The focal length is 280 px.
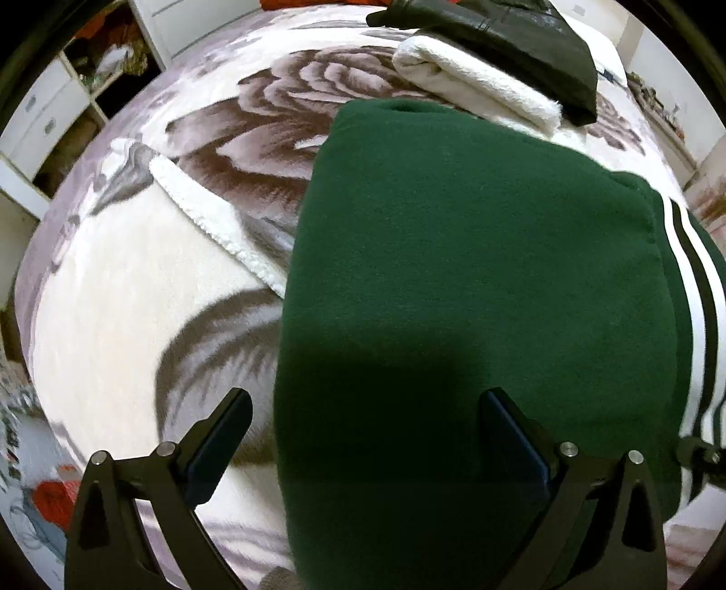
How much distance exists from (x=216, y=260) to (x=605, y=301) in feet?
0.90

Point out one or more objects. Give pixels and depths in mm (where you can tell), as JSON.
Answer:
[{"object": "rolled white fleece", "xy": [477, 86], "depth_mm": 220}, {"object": "flowered blanket", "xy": [127, 290]}, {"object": "black leather garment", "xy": [499, 41]}, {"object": "dark green jacket", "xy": [477, 282], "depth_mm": 124}]

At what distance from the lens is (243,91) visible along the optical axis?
26.2 cm

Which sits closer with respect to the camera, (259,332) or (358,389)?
(358,389)

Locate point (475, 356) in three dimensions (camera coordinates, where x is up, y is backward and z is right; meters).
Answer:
(-0.023, -0.116, 0.049)

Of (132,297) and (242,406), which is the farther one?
(132,297)

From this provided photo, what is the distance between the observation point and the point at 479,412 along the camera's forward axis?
0.353 ft

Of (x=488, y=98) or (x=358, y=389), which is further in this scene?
(x=488, y=98)

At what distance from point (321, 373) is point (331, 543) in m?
0.08

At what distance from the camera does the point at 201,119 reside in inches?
9.74

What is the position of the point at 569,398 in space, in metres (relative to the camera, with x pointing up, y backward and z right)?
(-0.048, -0.109, 0.105)

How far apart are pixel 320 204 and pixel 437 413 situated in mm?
117

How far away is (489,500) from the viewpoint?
90 mm

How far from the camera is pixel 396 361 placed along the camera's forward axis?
0.11 meters

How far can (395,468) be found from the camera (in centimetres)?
10.1

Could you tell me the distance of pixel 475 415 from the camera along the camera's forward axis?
0.11 m

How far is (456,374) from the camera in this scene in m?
0.11
